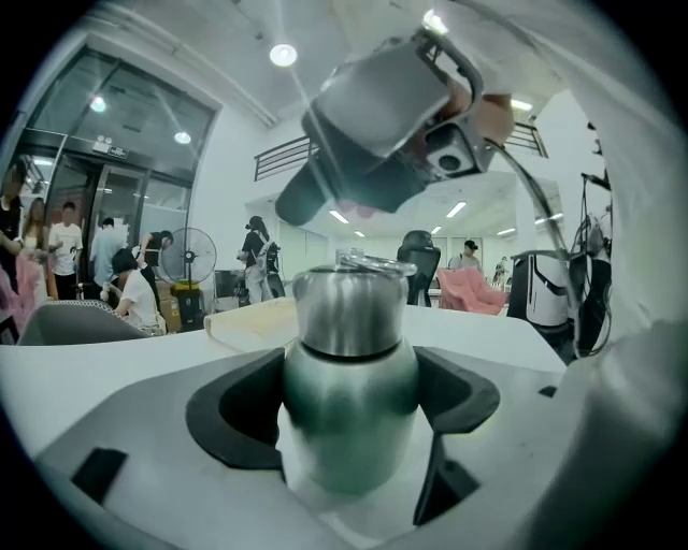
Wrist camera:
Please determine whether the lid at (x=349, y=309) is closer to the camera than the surface at (x=430, y=331). Yes or no?

yes

Please determine whether the surface at (x=260, y=323) is closer to the camera than the surface at (x=418, y=143). Yes or no?

no

Please determine whether the surface at (x=358, y=334) is closer to the camera than the surface at (x=235, y=150). Yes or no?

yes

Please determine whether the surface at (x=237, y=182) is closer to the camera than the surface at (x=355, y=379). Yes or no?

no

I want to know how far the lid at (x=349, y=309) is from the surface at (x=430, y=331).

about 29.9 cm

